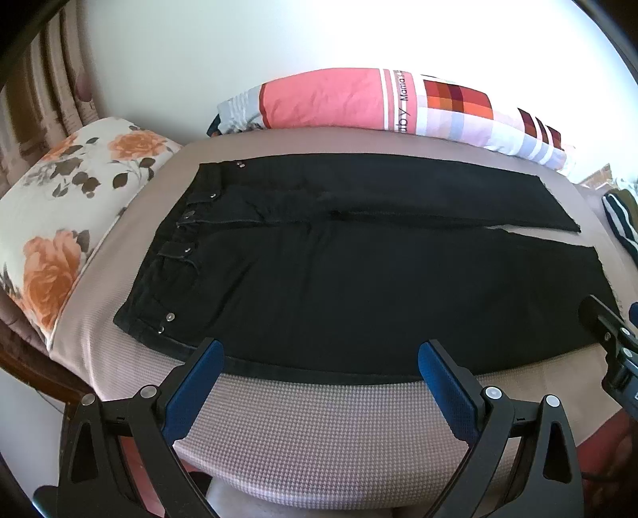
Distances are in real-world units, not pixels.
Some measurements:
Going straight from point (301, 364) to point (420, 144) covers 50.3 cm.
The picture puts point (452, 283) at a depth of 24.8 cm.
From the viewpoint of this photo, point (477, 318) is 22.0 cm away.
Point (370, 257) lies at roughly 27.5 cm from the camera.
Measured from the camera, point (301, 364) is 21.2 cm away.
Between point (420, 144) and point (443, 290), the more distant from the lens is point (420, 144).
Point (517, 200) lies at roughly 34.3 cm from the camera.
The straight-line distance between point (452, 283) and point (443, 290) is 1.7 cm.
